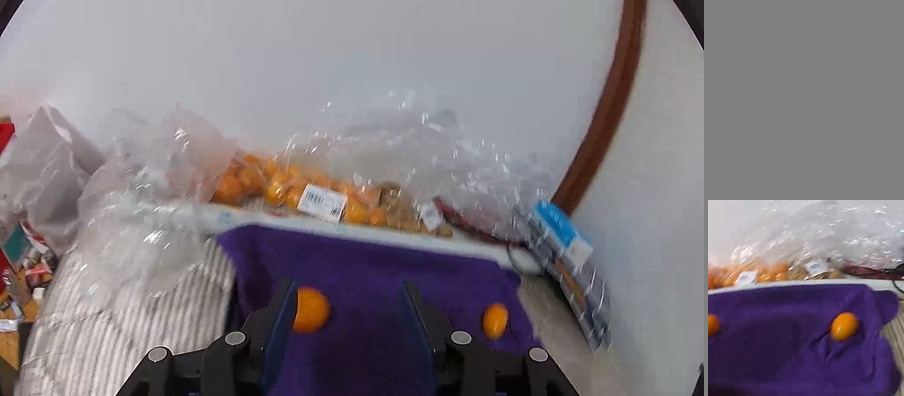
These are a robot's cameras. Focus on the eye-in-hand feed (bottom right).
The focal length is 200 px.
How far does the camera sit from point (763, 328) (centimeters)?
About 31.1 cm
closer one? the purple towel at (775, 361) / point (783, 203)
The purple towel at (775, 361)
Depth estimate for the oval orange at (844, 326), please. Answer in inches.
About 10.1 in
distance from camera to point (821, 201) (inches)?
About 17.9 in
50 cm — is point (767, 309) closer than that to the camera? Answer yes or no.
Yes
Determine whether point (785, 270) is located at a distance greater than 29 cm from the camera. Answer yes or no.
Yes
